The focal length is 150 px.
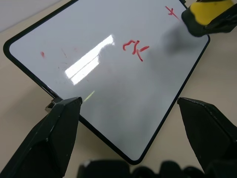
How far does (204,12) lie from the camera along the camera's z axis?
0.15 meters

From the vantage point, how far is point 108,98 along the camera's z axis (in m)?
0.17

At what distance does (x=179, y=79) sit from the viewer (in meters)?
0.23

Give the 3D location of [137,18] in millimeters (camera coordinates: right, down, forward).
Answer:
(27, -103, 209)

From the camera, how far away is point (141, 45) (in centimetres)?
20.3

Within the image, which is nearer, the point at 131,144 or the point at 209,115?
the point at 209,115

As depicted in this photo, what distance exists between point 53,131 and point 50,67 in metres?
0.10

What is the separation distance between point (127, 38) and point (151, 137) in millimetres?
135

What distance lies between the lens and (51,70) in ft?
0.48

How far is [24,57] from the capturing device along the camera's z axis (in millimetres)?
138

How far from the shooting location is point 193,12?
0.15 m

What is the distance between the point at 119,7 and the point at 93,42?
7.0 centimetres

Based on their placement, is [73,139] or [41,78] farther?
[41,78]

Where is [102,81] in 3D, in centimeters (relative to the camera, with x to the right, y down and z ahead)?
(-1.9, -1.0, 16.8)

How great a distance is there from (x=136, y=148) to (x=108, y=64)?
10.5cm

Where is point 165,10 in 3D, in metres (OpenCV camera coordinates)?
(0.078, -0.131, 0.238)

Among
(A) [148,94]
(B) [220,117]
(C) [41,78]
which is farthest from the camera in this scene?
(A) [148,94]

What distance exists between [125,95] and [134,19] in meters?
0.11

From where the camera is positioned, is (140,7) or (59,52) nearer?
(59,52)

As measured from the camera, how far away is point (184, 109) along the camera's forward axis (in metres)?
0.10

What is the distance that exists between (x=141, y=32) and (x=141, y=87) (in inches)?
3.16

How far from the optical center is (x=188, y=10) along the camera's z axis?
0.499 ft

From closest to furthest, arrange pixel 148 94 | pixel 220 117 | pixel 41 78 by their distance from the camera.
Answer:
pixel 220 117
pixel 41 78
pixel 148 94
